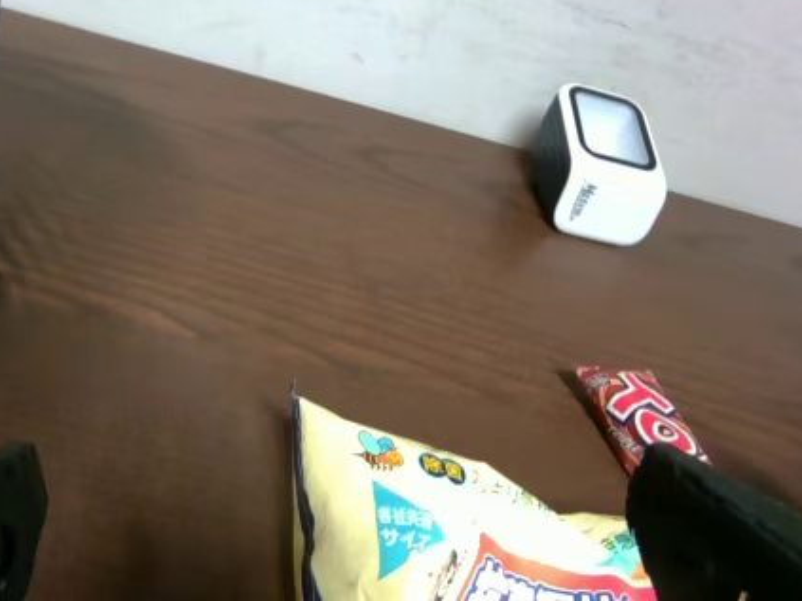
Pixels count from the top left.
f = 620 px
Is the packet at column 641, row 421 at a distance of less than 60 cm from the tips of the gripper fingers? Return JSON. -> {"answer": true}
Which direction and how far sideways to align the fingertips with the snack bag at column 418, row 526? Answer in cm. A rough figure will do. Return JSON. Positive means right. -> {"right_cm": 3}
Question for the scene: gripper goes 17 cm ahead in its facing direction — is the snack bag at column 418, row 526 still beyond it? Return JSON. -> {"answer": false}
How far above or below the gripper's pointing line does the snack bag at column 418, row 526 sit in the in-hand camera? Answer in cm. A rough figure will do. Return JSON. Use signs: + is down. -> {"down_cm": 9}
